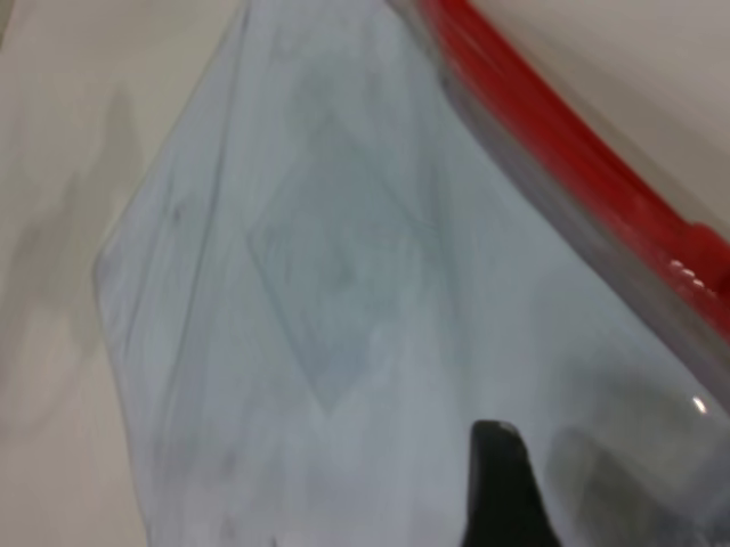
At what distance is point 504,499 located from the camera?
9.7 cm

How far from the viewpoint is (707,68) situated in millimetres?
118

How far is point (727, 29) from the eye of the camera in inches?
4.58

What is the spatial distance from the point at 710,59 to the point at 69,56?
0.325 metres

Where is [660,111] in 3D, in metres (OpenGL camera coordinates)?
(0.053, 0.029, -0.122)

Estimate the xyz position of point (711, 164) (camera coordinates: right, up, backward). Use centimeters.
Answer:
(5.8, 1.9, -11.5)

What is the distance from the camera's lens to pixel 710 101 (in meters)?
0.117

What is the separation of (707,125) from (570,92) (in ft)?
0.093

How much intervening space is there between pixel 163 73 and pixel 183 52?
16 mm

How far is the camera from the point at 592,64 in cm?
13.4

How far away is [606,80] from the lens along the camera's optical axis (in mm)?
131

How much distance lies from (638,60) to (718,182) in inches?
1.12

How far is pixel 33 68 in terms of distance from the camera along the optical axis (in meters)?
0.395

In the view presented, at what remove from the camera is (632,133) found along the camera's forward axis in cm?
12.5

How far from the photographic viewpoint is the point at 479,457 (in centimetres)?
11.1

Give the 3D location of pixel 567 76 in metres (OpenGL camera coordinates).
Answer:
(0.041, 0.040, -0.137)
